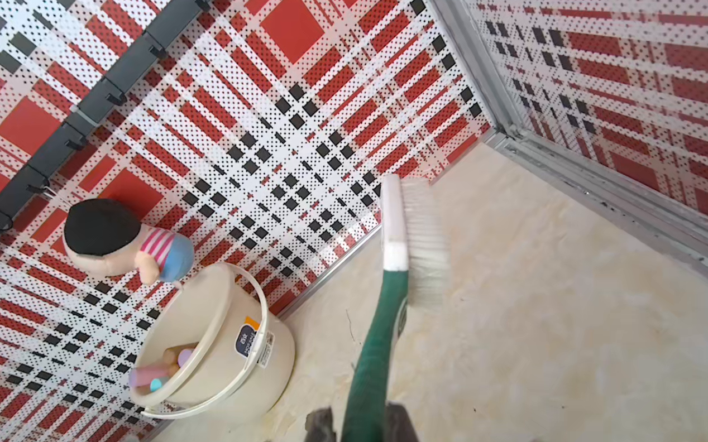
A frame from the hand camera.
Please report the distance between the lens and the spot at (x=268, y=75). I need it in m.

Approximately 0.590 m.

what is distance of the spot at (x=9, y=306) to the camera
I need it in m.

Approximately 0.639 m.

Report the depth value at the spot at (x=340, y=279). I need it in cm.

Approximately 70.2 cm.

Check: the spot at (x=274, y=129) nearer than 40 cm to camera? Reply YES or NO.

NO.

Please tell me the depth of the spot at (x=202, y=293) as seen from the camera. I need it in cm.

Approximately 65.5 cm.

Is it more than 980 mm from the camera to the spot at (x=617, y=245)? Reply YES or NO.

NO.

